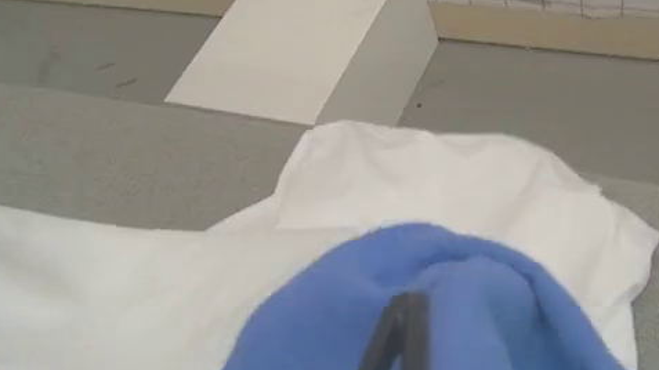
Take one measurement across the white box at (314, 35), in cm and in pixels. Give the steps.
Real size ≈ 29.9 cm
Endpoints: (215, 31), (437, 42)
Size in the image = √((437 - 215)² + (42 - 31)²) = 222 px
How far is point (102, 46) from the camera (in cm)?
119.4
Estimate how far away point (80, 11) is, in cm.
127.3
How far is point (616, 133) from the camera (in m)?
0.821
